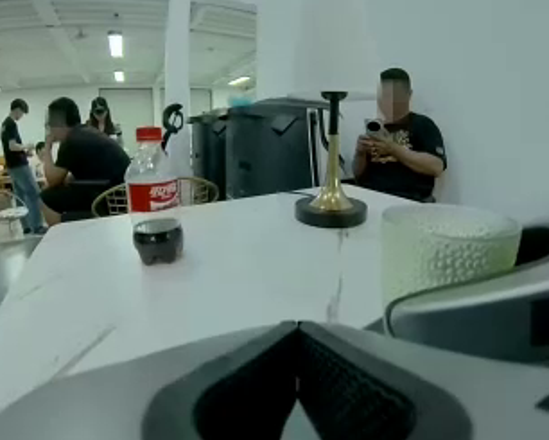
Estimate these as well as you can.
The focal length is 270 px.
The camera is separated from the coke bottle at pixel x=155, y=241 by 1 ft.
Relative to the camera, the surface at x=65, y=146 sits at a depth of 5 ft.
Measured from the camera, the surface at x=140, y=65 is 15 ft away.
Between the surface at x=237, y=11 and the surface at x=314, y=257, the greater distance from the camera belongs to the surface at x=237, y=11.
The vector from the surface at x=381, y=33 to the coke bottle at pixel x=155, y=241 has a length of 6 ft.
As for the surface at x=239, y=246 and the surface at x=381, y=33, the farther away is the surface at x=381, y=33.
